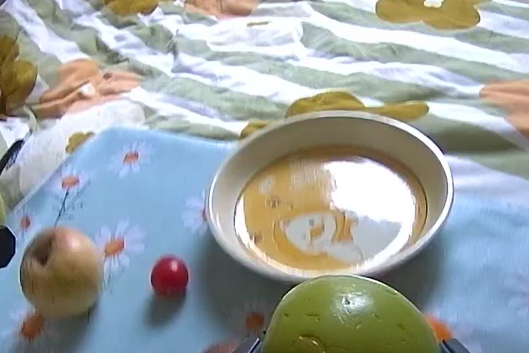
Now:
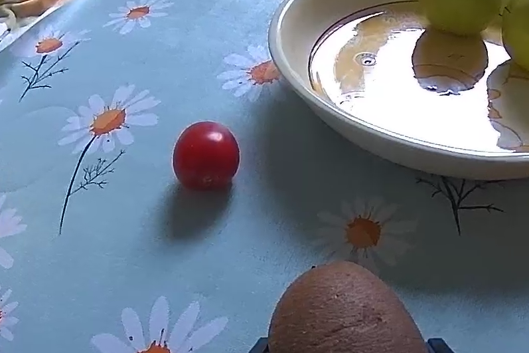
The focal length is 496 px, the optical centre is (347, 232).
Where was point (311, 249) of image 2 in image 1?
[226, 331]
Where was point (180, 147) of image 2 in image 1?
[154, 273]
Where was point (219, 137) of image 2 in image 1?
[176, 267]
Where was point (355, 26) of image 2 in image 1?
[271, 174]
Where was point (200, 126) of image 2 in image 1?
[165, 259]
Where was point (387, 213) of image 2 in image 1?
[271, 309]
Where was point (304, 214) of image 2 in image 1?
[225, 310]
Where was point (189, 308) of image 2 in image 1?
out of view
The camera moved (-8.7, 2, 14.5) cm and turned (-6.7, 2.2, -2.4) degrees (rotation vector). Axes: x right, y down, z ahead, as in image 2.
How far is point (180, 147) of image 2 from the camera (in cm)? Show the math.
Same point in image 1: (154, 273)
Lens distortion: too large to triangulate
Estimated depth ≈ 20.7 cm
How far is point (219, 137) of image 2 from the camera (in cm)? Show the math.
Same point in image 1: (176, 267)
Lens distortion: too large to triangulate
Estimated depth ≈ 20.8 cm
